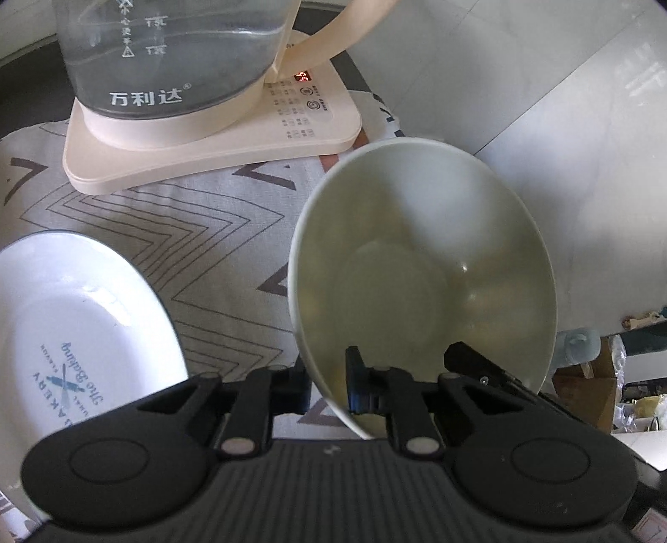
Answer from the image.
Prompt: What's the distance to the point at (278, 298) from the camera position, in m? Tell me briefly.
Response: From where the picture was taken, the point at (278, 298) is about 0.189 m away.

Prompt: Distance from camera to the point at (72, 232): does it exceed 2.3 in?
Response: yes

